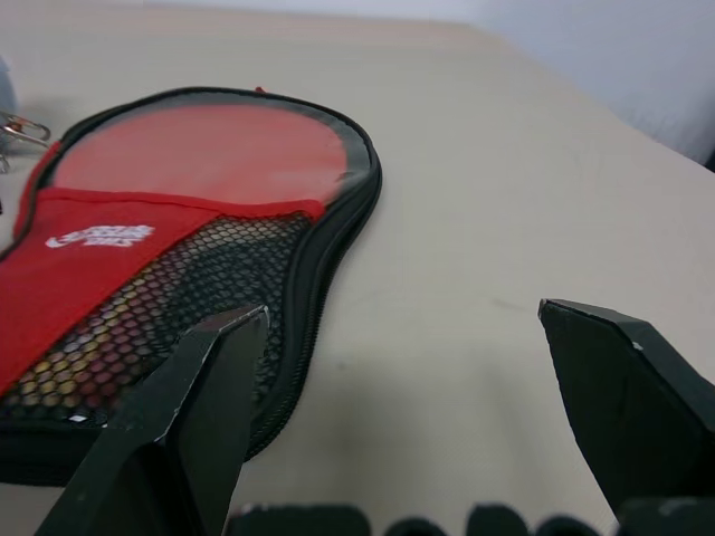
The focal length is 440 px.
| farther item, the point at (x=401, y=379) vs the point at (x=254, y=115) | The point at (x=254, y=115) |
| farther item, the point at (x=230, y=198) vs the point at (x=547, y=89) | The point at (x=547, y=89) |
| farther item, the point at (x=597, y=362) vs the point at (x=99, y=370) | The point at (x=99, y=370) |
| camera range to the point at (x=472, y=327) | 0.176 meters |
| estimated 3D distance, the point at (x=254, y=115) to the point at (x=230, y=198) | 0.107 meters |
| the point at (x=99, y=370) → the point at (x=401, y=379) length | 0.094 meters |
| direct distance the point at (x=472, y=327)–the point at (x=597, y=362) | 0.096 meters |
